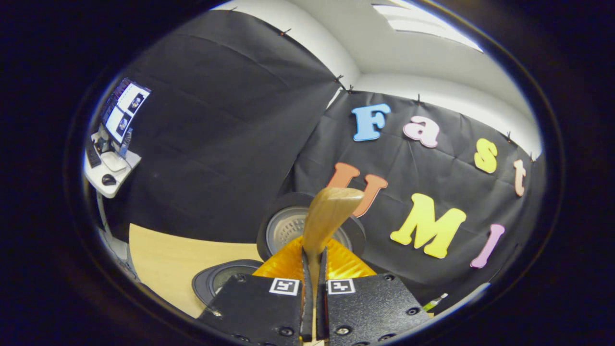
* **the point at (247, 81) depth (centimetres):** 66.8
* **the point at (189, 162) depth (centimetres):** 64.7
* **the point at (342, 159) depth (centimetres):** 85.0
